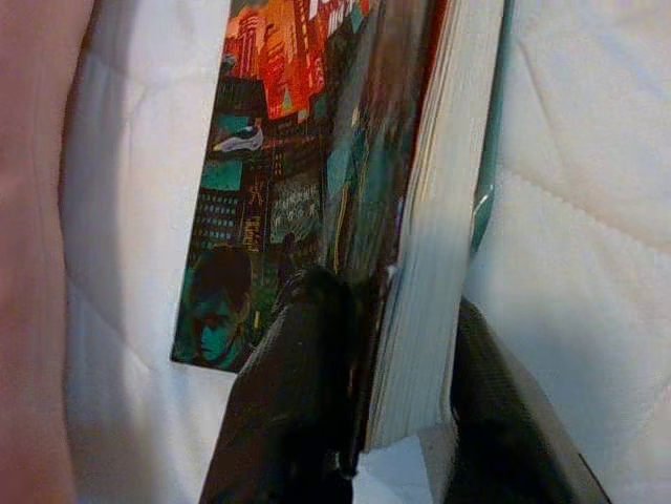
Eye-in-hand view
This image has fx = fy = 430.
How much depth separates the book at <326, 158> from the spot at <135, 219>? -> approx. 2.7cm
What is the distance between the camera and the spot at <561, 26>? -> approx. 13.2cm
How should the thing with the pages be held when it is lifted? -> Grip both covers firmly so it stays closed.
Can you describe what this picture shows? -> Black gripper fingers are around a thick paperback with its page edges showing, beside a colourful illustrated cover, on white quilted fabric.
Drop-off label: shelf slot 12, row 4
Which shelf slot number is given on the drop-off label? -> The label gives shelf slot 12.
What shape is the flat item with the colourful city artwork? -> It is a long, narrow rectangle.
